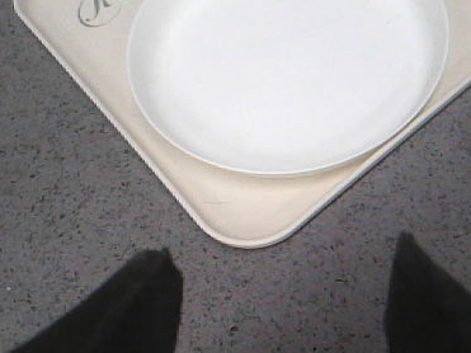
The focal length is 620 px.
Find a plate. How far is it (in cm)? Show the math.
Pixel: (287, 47)
Opposite edges: (128, 49), (446, 49)
Apparent size = 446 - 128 = 318 px
Physical size ~ 18.2 cm
Depth = focal length * physical size / apparent size = 620 * 18.2 / 318 = 35.5 cm
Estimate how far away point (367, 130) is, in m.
0.335
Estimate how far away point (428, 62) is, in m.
0.346
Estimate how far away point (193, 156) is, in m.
0.325
